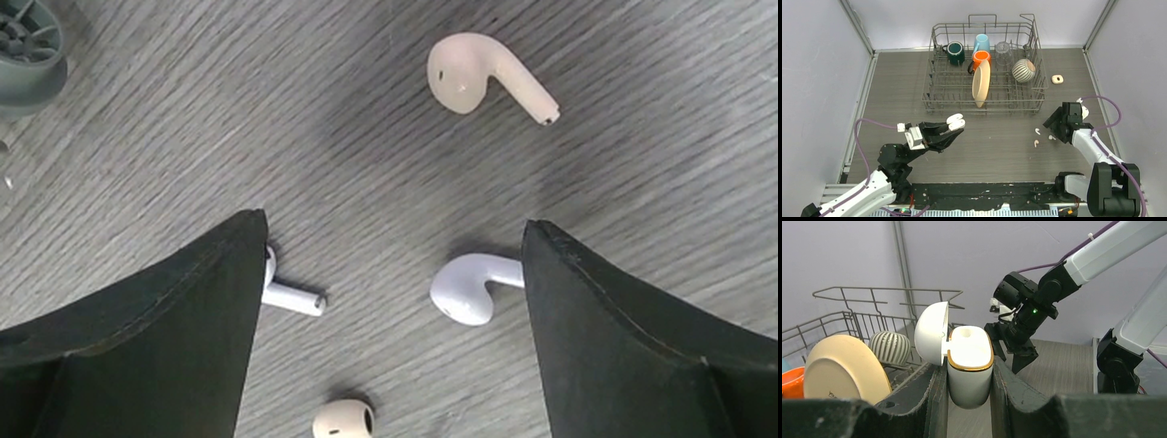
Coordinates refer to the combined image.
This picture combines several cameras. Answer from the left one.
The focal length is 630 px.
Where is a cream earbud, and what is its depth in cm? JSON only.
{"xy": [480, 77], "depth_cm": 13.7}
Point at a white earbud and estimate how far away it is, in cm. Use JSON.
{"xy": [468, 286], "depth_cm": 16.3}
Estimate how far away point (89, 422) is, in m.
0.068
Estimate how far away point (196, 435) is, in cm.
10.3
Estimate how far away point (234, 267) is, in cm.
12.5
